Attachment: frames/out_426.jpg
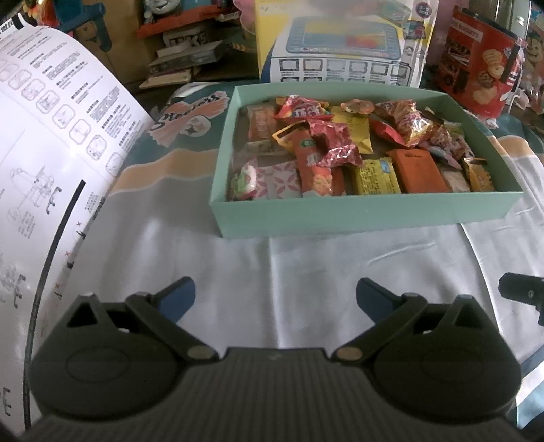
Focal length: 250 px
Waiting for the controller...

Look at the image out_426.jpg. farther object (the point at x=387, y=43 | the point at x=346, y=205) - The point at x=387, y=43.
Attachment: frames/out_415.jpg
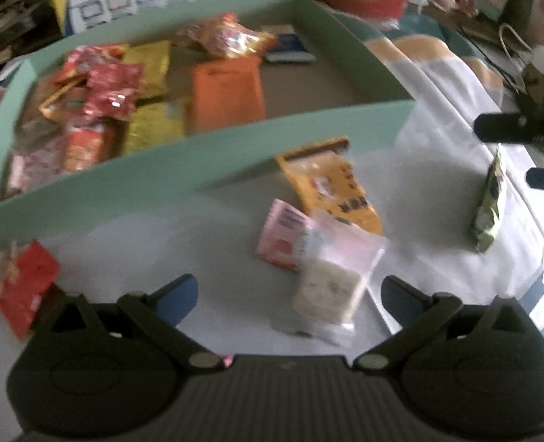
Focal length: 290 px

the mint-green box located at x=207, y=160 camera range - 0.18 m.
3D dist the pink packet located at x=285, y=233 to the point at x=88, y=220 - 0.15 m.
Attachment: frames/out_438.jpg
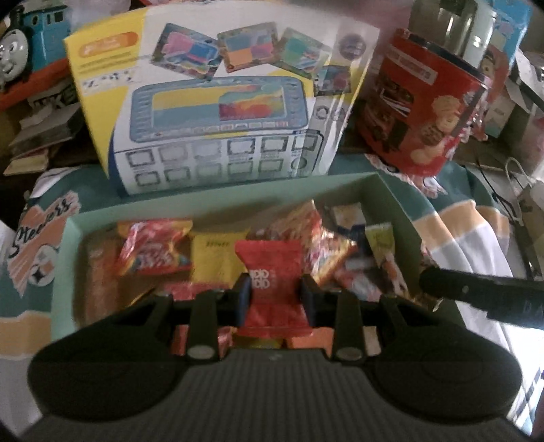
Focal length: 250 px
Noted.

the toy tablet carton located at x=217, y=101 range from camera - 0.24 m.
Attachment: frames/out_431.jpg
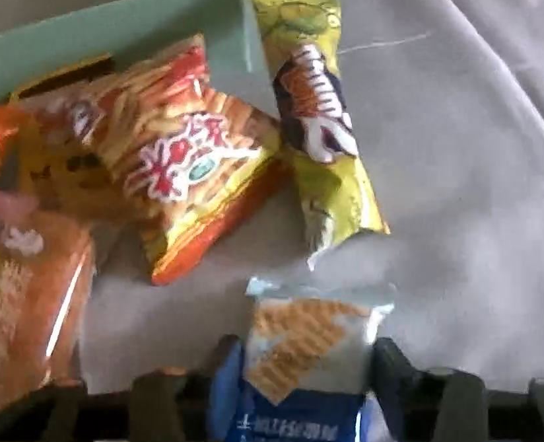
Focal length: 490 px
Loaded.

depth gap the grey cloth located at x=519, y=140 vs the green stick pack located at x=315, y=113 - 0.04 m.
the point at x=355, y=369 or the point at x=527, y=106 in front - The point at x=355, y=369.
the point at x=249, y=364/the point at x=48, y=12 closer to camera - The point at x=249, y=364.
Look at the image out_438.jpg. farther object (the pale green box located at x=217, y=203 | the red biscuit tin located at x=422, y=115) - The red biscuit tin.
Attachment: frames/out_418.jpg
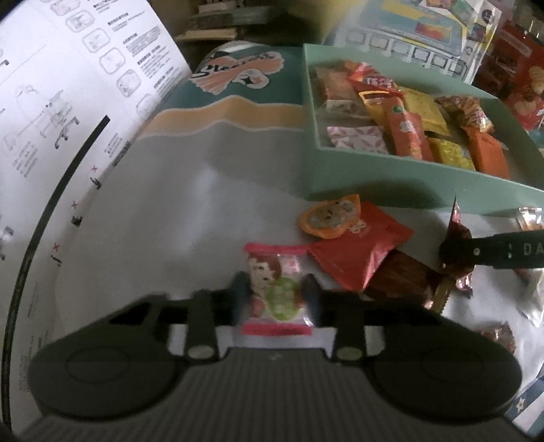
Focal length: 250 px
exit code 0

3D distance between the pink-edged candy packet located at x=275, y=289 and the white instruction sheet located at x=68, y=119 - 0.26 m.
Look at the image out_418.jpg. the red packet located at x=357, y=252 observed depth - 0.17 m.
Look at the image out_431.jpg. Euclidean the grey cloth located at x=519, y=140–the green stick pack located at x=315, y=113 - 0.11 m.
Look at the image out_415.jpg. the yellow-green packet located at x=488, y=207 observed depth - 0.20 m.
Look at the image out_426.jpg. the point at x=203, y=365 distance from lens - 0.05 m.
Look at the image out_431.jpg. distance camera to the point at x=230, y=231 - 0.20 m.
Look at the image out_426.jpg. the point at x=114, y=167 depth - 0.36 m.
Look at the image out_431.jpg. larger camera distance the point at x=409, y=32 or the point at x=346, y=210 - The point at x=409, y=32.
